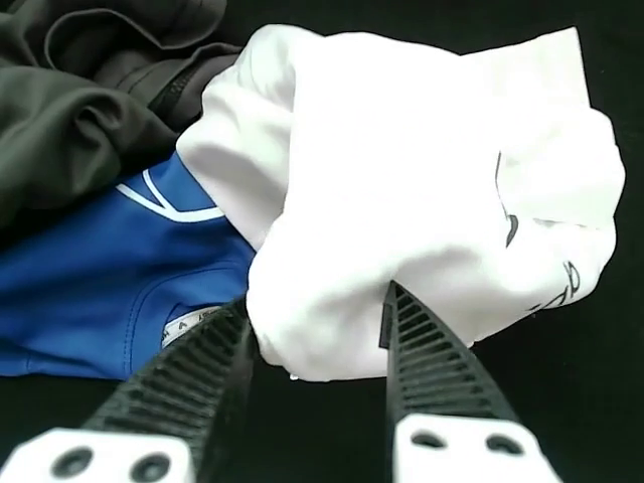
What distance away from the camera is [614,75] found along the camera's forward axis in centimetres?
25.9

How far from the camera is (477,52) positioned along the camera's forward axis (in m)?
0.267

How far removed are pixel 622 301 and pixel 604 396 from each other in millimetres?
53

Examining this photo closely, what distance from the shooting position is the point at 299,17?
0.281 metres

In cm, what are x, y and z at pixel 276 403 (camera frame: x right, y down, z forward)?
(-2.0, 9.8, 26.9)

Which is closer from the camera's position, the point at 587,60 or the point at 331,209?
the point at 331,209

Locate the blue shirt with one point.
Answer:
(100, 291)

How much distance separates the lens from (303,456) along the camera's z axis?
0.264m

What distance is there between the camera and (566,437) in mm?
248

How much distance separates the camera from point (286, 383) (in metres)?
0.270

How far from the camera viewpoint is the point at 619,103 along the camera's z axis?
0.258 metres

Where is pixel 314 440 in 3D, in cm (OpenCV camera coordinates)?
(0.2, 11.8, 26.5)

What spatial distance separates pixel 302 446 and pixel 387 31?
24.9cm

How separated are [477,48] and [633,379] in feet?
0.667

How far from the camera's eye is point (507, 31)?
0.874ft

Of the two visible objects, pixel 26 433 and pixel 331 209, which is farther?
pixel 26 433

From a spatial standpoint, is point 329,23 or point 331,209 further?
point 329,23

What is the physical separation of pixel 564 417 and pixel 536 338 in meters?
0.044

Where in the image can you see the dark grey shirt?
[81,101]
